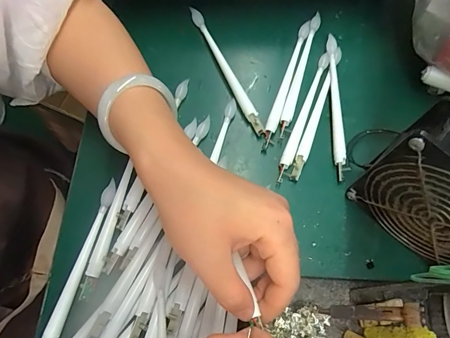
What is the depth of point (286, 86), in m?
0.34
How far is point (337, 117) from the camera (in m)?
0.33
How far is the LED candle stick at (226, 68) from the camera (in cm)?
33.8
